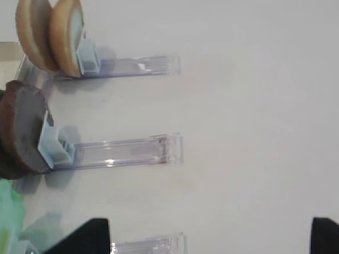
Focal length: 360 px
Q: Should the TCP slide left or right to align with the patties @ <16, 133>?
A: left
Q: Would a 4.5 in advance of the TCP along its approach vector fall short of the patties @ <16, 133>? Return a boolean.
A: true
